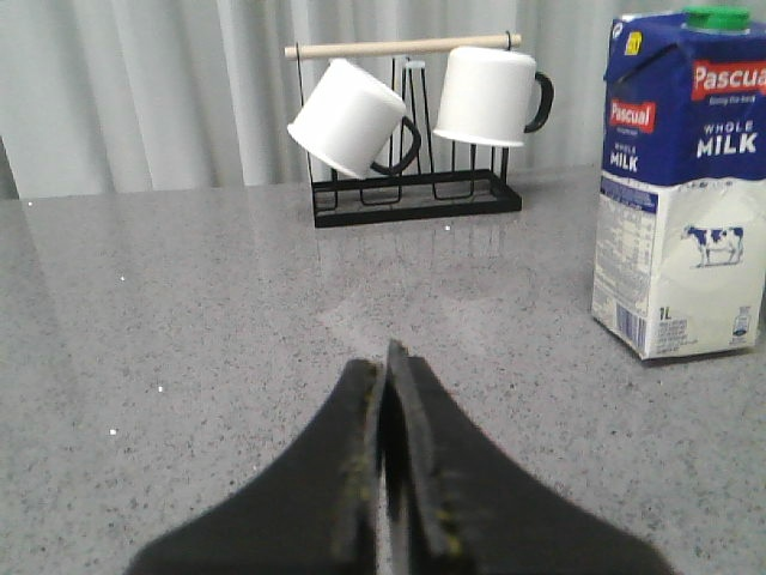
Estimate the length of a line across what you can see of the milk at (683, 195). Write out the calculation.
Actual size ≈ 18.8 cm
Edge pixels: (675, 354), (693, 29)
Size in pixels = √((693 − 675)² + (354 − 29)²) = 325 px
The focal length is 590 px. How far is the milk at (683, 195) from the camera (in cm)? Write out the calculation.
Distance = focal length × actual size / size in pixels = 590 × 18.8 / 325 = 34.1 cm
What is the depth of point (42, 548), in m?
0.267
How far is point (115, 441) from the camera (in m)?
0.331
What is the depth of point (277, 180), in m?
0.799
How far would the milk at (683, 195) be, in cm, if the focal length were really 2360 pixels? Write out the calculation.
Distance = focal length × actual size / size in pixels = 2360 × 18.8 / 325 = 136.5 cm
